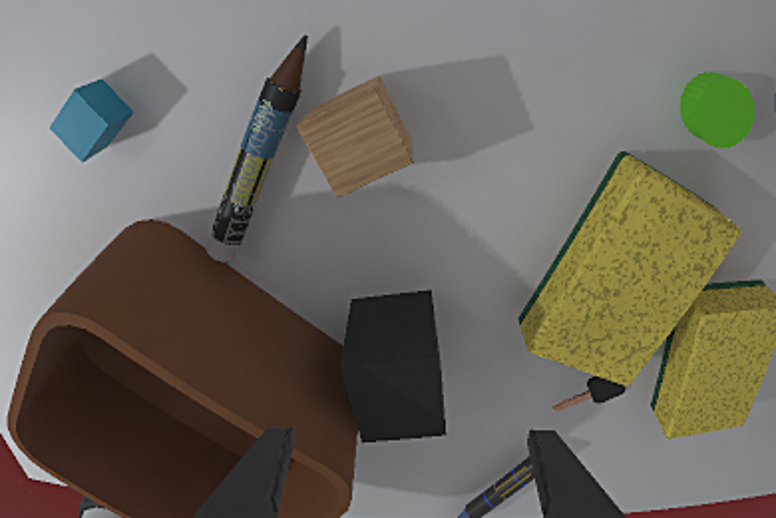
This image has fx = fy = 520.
**Question:** In order to align with the cube seen at column 90, row 120, should the arm translate left or right? Answer in JSON.
**Answer:** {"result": "left"}

**Question:** In a straight line, how far is the sponge seen at column 625, row 273 from the fingertips? Give it in meters. Answer in JSON.
**Answer:** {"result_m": 0.145}

**Question:** Looking at the image, how far left or right of the fingertips is the key? Give it in meters. Answer in JSON. Positive means right.
**Answer:** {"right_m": 0.117}

**Question:** Which way should the end effector shift to line up with the cap, left or right? Answer in JSON.
**Answer:** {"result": "right"}

**Question:** Which side of the fingers is the block seen at column 394, row 367 on, and how far over? Give it in meters. Answer in JSON. Positive means right.
**Answer:** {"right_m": -0.008}

**Question:** Report fingertip-to-marker seen at column 257, row 156 range. Give it in meters. Answer in JSON.
**Answer:** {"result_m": 0.143}

**Question:** Which is nearer to the fingers' tips: the surface at column 705, row 56 or the block seen at column 357, row 136? Answer in JSON.
**Answer:** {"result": "block seen at column 357, row 136"}

